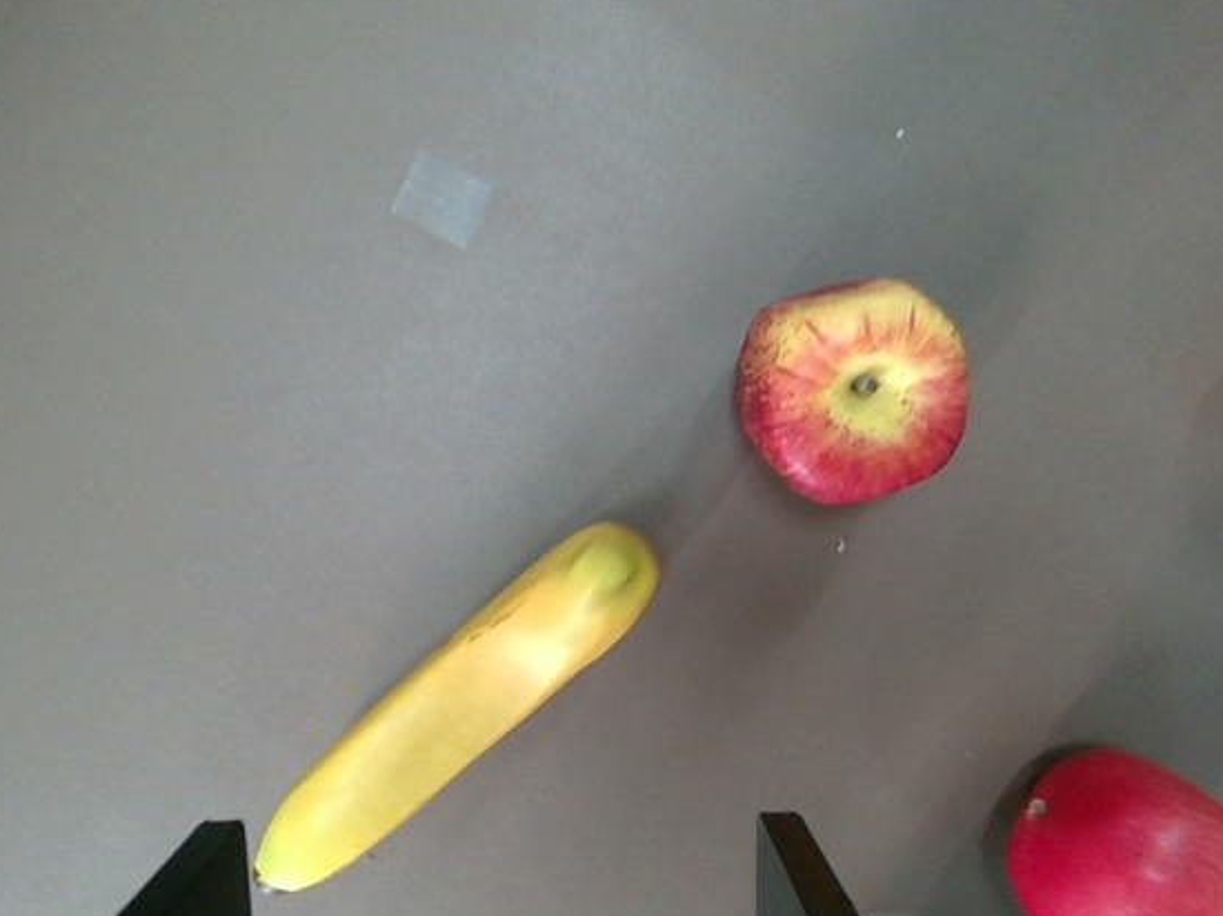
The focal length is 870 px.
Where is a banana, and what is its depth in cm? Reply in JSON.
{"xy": [456, 712], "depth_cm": 28.8}
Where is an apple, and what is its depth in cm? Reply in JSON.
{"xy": [852, 390], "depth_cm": 25.3}
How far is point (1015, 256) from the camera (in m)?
0.301
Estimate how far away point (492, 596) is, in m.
0.324
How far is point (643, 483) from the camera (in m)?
0.316
